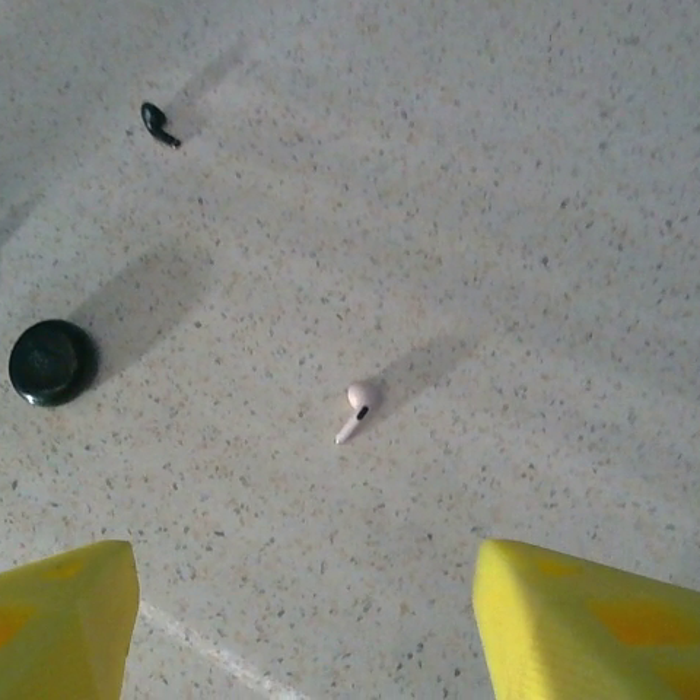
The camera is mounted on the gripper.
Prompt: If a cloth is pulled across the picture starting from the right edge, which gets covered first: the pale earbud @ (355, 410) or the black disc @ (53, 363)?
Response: the pale earbud

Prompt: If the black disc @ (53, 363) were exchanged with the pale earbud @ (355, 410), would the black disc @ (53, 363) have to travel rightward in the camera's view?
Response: yes

